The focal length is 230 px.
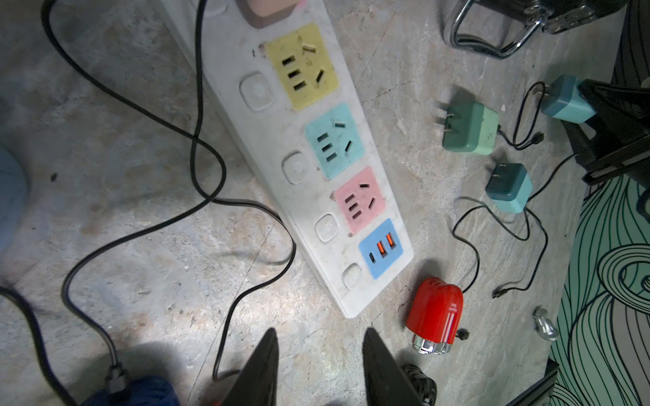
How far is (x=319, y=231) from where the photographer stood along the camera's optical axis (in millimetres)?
148

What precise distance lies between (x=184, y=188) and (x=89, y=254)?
5.5 cm

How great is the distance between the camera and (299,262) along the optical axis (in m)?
0.178

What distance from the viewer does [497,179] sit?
0.269 meters

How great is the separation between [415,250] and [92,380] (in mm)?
260

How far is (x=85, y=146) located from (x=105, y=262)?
0.191ft

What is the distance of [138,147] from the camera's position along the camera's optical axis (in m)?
0.124

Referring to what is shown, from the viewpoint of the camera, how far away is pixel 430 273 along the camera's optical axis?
254 millimetres

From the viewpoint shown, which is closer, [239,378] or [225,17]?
[239,378]

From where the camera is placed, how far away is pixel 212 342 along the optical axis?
0.517ft

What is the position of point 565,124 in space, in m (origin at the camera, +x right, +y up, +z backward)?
(0.327, 0.103, -0.303)

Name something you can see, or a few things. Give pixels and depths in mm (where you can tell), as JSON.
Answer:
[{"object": "white multi-socket power strip", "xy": [267, 147], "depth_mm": 125}, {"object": "pink-brown plug", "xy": [269, 8]}]

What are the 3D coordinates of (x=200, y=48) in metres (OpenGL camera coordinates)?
(-0.054, 0.067, -0.102)

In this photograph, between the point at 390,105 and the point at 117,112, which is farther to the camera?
the point at 390,105

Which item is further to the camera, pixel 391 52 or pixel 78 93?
pixel 391 52

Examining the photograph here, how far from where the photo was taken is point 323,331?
199 millimetres

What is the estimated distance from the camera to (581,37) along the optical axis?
31.7 centimetres

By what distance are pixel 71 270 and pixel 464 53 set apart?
13.36 inches
